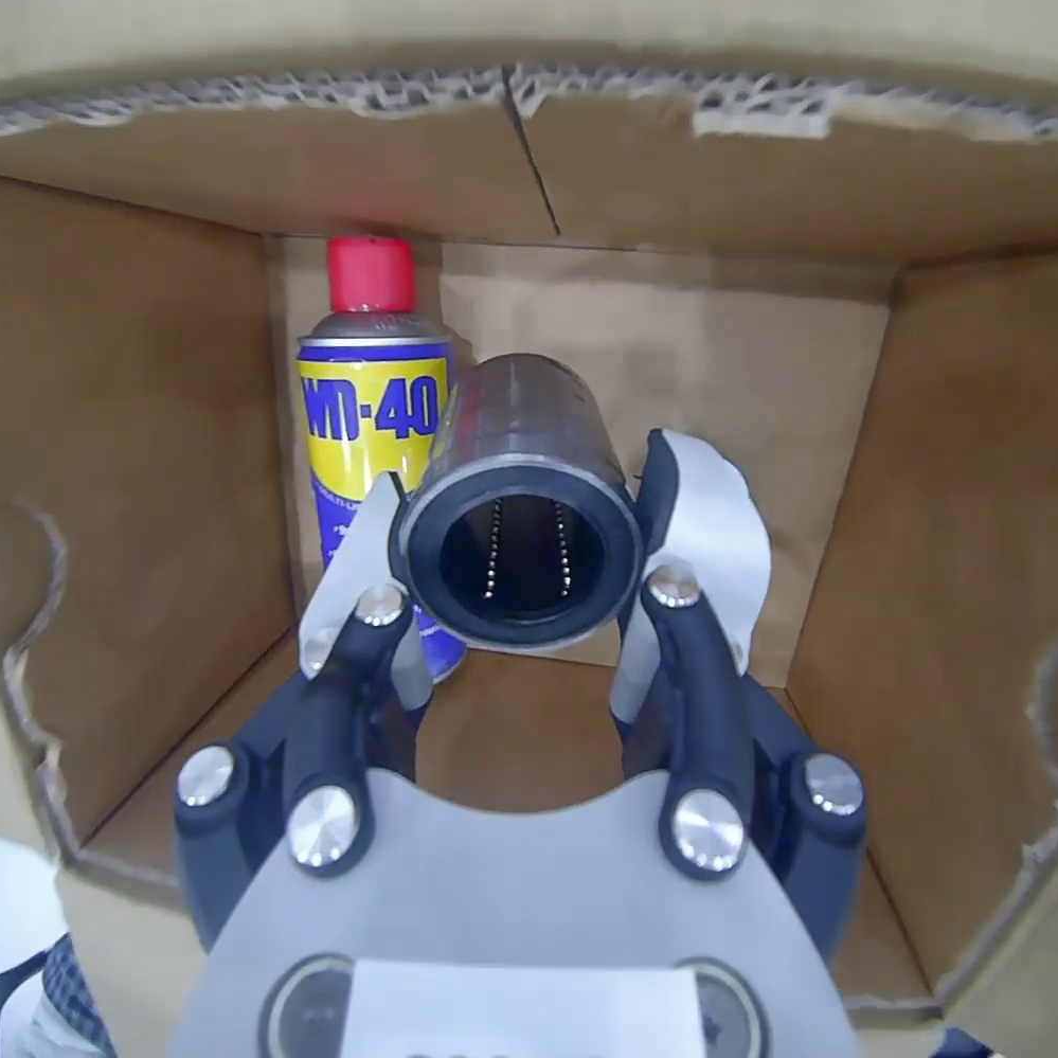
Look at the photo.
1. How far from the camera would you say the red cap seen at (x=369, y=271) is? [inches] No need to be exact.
8 in
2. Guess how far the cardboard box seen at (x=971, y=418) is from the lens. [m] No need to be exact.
0.16 m
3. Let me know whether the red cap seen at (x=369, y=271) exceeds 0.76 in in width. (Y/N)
Y
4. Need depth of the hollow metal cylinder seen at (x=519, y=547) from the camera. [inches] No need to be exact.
4 in
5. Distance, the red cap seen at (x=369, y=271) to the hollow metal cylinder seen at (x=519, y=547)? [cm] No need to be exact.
14 cm
